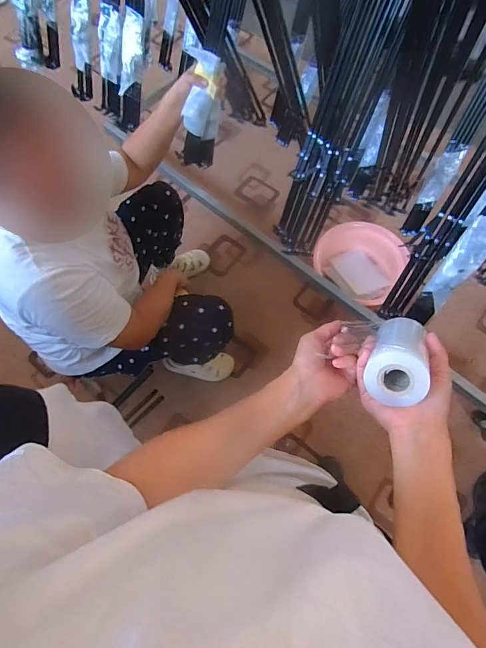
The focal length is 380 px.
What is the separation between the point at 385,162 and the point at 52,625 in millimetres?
1090

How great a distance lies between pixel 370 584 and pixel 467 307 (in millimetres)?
1579

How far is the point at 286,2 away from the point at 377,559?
130.8 cm

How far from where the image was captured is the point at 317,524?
0.843 ft

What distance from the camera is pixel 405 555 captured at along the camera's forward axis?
0.32m

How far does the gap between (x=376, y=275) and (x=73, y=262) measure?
1216 millimetres

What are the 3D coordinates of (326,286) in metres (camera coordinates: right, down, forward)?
(0.323, -0.146, 1.467)

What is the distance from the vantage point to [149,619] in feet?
0.51

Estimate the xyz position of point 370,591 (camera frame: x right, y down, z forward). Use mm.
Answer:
(71, 148, 210)

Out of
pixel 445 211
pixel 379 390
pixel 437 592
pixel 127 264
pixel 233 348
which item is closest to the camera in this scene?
pixel 437 592

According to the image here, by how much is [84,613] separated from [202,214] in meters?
1.59

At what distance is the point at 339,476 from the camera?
1.20m

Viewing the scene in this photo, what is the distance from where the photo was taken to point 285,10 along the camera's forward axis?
1.05 metres

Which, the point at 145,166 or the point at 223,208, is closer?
the point at 145,166

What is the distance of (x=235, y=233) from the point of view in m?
1.62

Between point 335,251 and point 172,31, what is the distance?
0.98 meters

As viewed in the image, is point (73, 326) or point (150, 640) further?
point (73, 326)

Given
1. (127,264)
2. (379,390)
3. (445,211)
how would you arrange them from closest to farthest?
(379,390)
(445,211)
(127,264)

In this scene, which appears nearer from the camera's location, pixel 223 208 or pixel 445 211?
pixel 445 211

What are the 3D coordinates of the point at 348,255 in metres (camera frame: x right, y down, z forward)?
(0.438, -0.286, 1.575)

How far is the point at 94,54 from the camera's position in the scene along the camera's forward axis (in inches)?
39.72

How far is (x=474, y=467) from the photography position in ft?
4.24

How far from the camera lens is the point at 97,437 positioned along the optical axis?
0.46 meters
